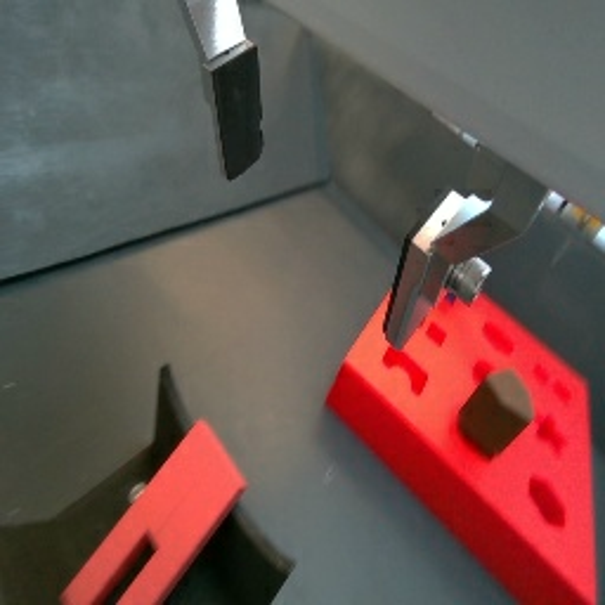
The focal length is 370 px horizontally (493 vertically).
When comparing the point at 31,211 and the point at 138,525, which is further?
the point at 31,211

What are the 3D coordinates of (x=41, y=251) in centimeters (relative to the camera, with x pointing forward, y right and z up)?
(32.9, -22.9, 3.4)

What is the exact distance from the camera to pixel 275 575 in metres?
0.199

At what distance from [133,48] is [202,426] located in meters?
0.340

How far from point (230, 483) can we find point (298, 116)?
47.0 cm

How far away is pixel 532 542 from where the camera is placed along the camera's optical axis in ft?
0.931

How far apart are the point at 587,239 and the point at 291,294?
35.8 cm

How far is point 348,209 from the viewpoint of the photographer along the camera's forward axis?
590mm

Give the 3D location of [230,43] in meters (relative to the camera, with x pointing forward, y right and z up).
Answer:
(0.139, -0.025, 0.074)

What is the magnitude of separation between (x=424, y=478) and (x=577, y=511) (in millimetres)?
133

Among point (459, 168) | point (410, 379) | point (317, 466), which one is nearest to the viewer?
point (317, 466)

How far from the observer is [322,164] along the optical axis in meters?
0.608

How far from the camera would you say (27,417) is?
26.3cm

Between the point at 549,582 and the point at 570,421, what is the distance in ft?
0.500

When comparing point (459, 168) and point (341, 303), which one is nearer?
point (341, 303)

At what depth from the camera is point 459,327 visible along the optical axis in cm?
41.6

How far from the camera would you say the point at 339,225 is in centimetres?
55.0

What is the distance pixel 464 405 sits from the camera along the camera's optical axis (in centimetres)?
31.8

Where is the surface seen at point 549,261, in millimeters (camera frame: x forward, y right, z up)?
(461, 320, 39)

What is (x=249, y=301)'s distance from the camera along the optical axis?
0.403 meters

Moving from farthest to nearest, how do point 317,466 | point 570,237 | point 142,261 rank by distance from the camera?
1. point 570,237
2. point 142,261
3. point 317,466

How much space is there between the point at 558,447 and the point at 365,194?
36.2 cm

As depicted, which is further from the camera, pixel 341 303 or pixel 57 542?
pixel 341 303
